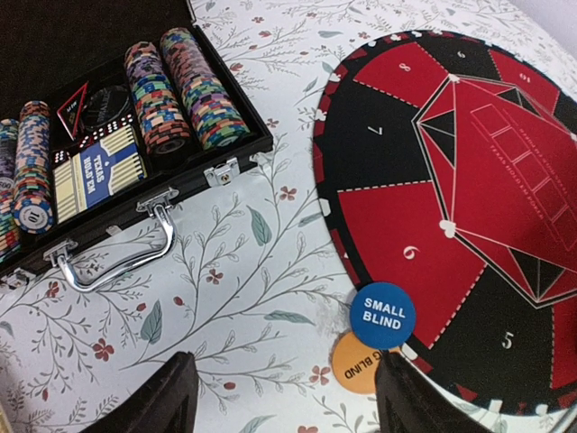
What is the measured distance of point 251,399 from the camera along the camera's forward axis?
18.3 cm

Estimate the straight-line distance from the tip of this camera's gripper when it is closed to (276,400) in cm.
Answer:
11.7

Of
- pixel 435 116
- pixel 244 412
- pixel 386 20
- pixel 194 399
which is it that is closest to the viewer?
pixel 194 399

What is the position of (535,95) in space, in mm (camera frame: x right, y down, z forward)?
(352, -165, 311)

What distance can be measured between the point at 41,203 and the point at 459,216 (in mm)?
362

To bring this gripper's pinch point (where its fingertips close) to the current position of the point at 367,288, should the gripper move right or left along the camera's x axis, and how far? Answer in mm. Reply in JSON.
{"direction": "right", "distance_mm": 58}

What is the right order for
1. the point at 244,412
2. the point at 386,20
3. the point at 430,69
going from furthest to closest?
1. the point at 386,20
2. the point at 430,69
3. the point at 244,412

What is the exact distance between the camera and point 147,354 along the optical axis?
0.194 m

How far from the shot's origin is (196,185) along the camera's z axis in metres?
0.236

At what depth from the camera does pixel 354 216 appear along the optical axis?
9.33 inches

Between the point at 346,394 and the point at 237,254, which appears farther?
the point at 237,254

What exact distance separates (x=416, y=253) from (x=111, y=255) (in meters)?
0.246

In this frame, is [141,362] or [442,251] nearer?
[141,362]

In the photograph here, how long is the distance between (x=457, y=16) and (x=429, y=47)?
0.156 m

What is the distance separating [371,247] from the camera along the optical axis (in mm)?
226

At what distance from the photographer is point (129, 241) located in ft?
0.755

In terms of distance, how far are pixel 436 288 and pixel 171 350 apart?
0.202 meters

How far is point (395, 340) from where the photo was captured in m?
0.190

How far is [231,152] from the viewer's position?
224 millimetres

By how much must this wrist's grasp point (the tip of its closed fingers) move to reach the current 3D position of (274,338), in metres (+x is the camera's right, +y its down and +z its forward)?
(-0.008, 0.036, 0.107)

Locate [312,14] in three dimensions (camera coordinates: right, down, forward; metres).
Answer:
(0.037, -0.272, 0.364)

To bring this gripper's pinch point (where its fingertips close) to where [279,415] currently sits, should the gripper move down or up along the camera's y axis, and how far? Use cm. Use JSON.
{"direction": "down", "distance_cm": 8.6}

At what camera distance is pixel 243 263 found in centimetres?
22.4

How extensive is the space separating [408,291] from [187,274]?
0.166 metres

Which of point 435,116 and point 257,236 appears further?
point 435,116

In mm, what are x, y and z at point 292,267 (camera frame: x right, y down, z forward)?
(5, 40, 222)

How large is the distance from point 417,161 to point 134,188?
0.238 metres
